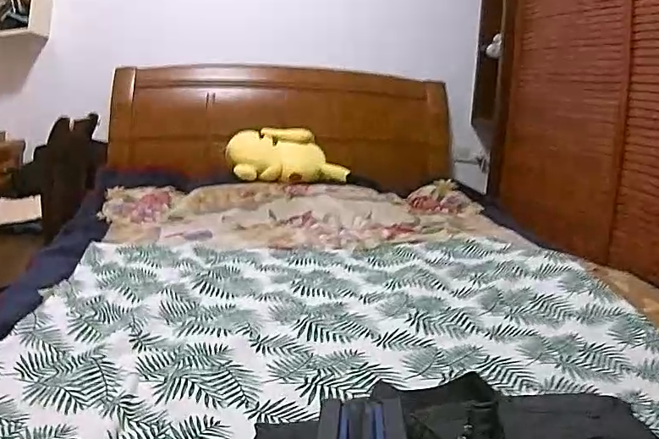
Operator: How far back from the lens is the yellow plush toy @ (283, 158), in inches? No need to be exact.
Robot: 75 inches
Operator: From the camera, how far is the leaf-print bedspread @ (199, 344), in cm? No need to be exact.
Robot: 76 centimetres
